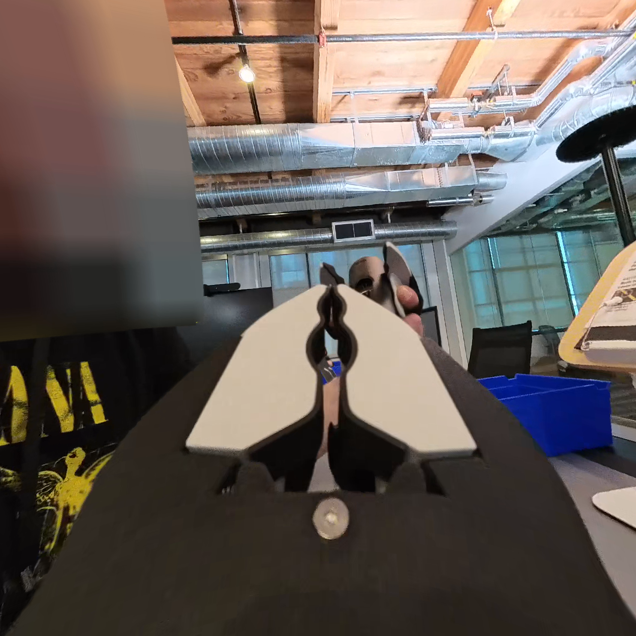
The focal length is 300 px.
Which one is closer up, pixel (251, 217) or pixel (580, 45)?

pixel (580, 45)

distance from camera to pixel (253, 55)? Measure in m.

approx. 2.47 metres

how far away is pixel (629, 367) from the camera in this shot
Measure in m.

approx. 0.31 metres

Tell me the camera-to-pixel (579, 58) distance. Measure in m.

approx. 2.24 metres

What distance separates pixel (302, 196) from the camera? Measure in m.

approx. 3.49 metres

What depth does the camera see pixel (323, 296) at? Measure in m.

approx. 0.12 metres

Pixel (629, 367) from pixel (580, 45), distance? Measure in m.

approx. 3.38 metres

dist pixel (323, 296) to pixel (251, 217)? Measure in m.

approx. 5.18 metres

